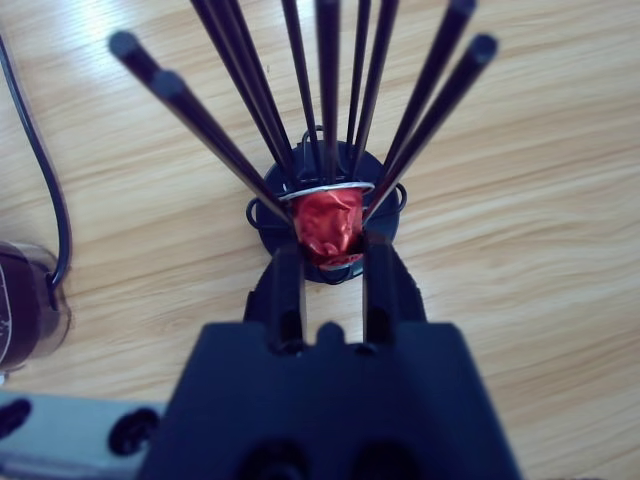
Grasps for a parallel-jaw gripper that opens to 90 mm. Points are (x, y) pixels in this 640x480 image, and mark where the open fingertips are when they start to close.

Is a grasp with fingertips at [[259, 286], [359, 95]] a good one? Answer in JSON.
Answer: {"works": false, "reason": "misses"}

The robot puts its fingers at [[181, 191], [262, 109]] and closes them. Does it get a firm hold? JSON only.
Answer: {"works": true}

